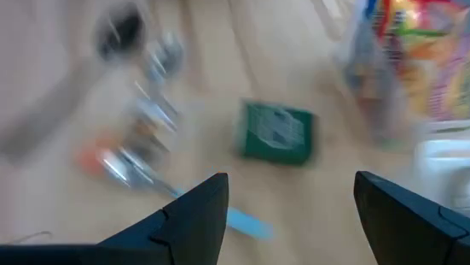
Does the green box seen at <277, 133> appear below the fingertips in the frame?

No.

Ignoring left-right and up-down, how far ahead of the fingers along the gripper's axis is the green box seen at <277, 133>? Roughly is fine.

Approx. 17 centimetres.

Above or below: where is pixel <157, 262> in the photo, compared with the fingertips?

Below.

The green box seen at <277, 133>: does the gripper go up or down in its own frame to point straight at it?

Down.

